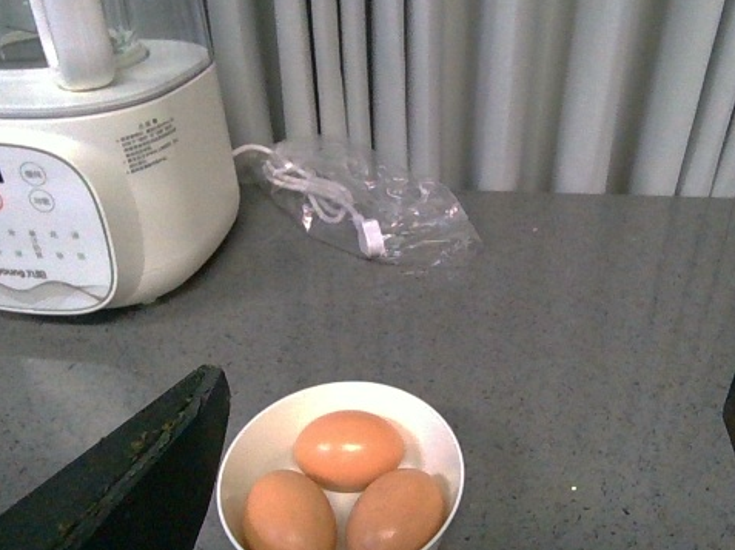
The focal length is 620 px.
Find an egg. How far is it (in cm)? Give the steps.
Pixel: (287, 524)
Endpoints: (245, 507), (336, 537)
Size in pixels = sqrt((336 - 245)^2 + (537 - 507)^2) = 96 px
Real size: about 4.5 cm
Depth = focal length * real size / size in pixels = 620 * 4.5 / 96 = 29.1 cm
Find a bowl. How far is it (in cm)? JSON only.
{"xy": [259, 449], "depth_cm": 32.0}
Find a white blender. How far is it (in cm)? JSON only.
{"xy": [82, 185], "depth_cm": 39.1}
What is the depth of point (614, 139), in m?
0.664
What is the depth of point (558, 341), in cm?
45.4
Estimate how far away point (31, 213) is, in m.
0.403
